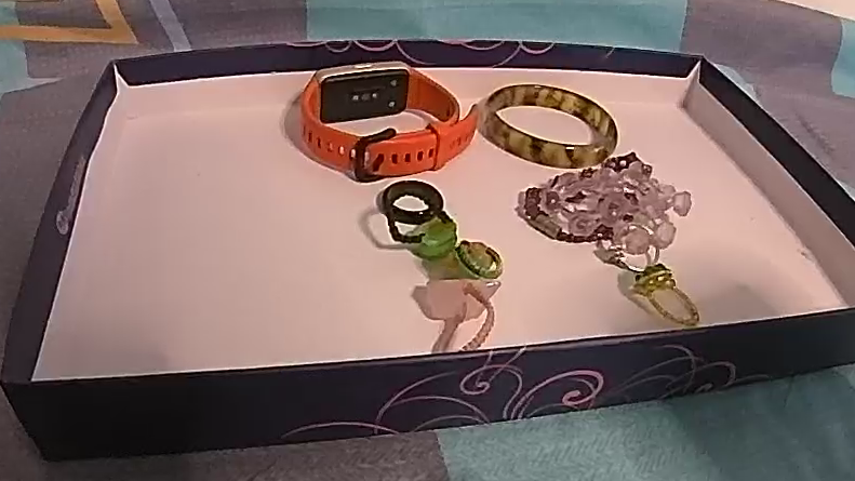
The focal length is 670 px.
check: width of the orange rubber-strapped smartwatch at (359,91) < 100mm?
[A] No
[B] Yes
-> B
How much distance lies between the shallow dark blue box at (161,412) and the orange rubber-strapped smartwatch at (359,91), point to point?
[A] 177mm
[B] 89mm
-> A
Distance of the orange rubber-strapped smartwatch at (359,91) from the lens?
[A] 100mm
[B] 273mm
[C] 165mm
-> B
What distance separates the shallow dark blue box at (161,412) from the camera?
[A] 312mm
[B] 74mm
[C] 36mm
[D] 152mm
-> D
